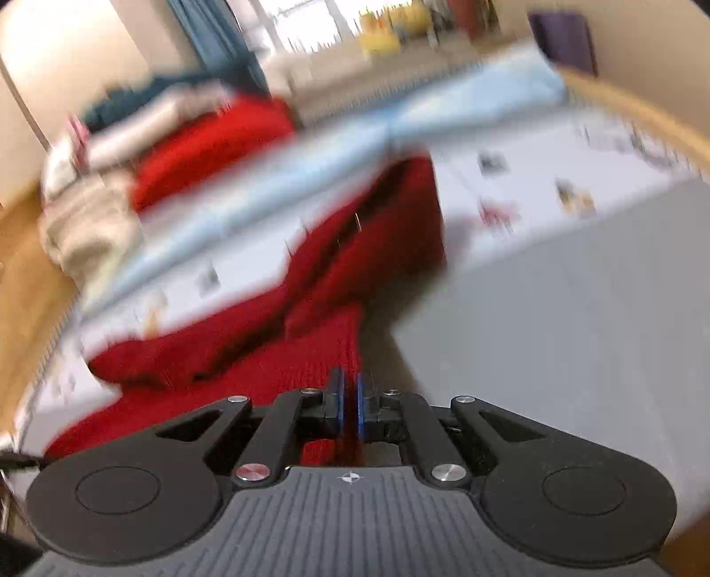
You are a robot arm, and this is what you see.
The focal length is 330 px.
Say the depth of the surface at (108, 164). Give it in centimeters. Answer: roughly 87 cm
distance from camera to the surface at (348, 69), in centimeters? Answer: roughly 117 cm
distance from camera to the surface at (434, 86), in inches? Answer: roughly 40 in
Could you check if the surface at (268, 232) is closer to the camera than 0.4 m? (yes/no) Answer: no
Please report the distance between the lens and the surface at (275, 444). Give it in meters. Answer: roughly 0.07 m
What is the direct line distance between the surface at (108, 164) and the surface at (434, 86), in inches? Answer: roughly 47 in
